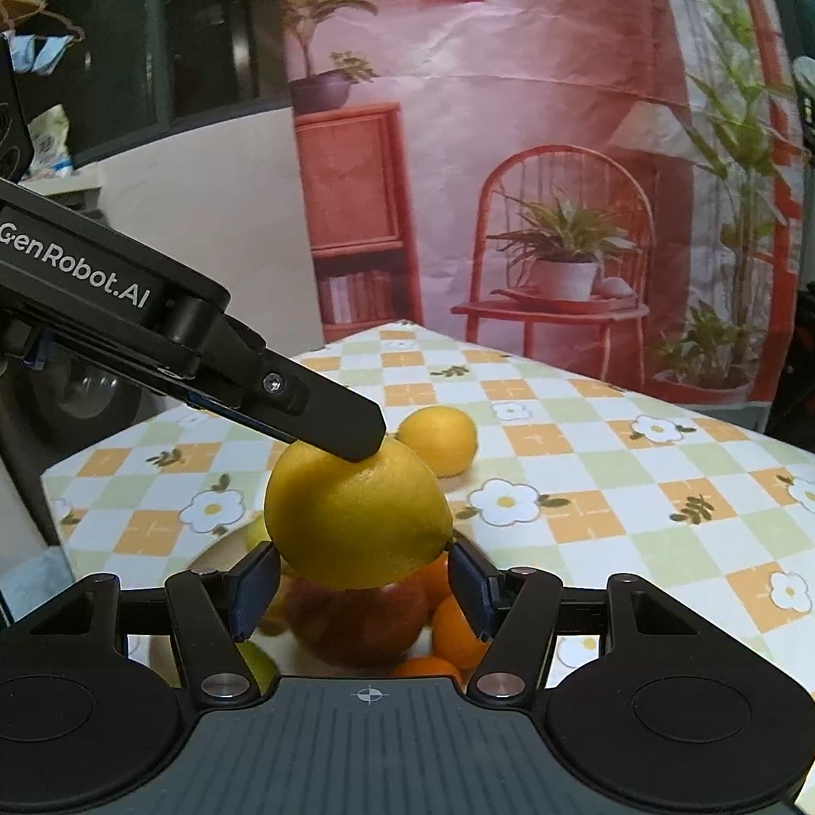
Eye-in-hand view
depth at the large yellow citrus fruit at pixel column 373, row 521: 12.6 centimeters
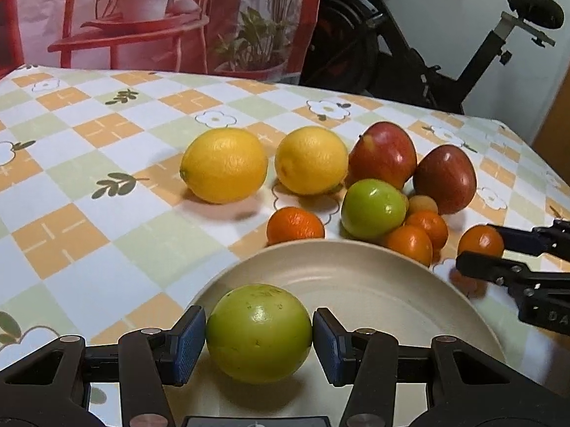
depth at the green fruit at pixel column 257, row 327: 13.9 centimeters
